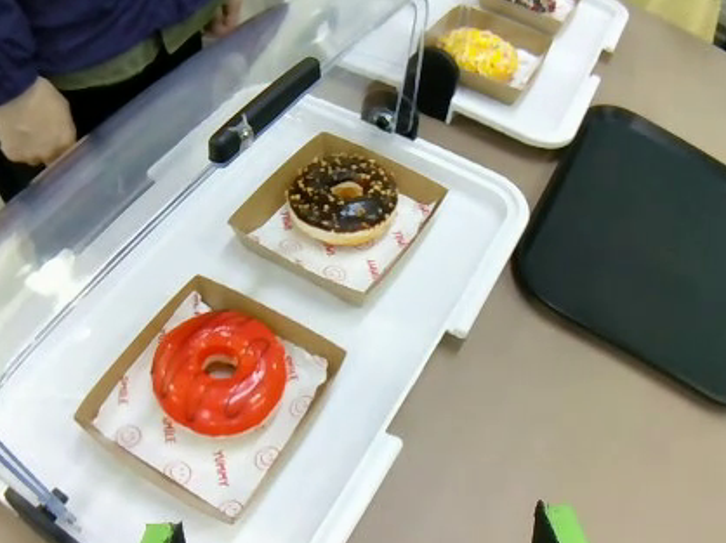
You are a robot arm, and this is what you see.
- If a loop walks image rows from top to bottom, which of the yellow donut at (480,52) or the red-glazed donut at (214,406) does it hit first?
- the yellow donut
- In a depth image where larger numbers mean farther from the camera, which would have the smaller value, the yellow donut at (480,52) or the red-glazed donut at (214,406)?
- the red-glazed donut
- Someone sees this photo reflected in a mirror. Which half, left or right, should they look at to find the yellow donut at (480,52)?
- left
- If the items were listed from top to bottom as they appear in the image, would the yellow donut at (480,52) come before the red-glazed donut at (214,406)?
- yes
- Moving the center of a region of interest from the red-glazed donut at (214,406) over to the yellow donut at (480,52), is the horizontal move to the right or left?
- right
- If one arm comes in from the left edge of the photo and another from the right, which arm is nearer to the red-glazed donut at (214,406), left or right?
- left
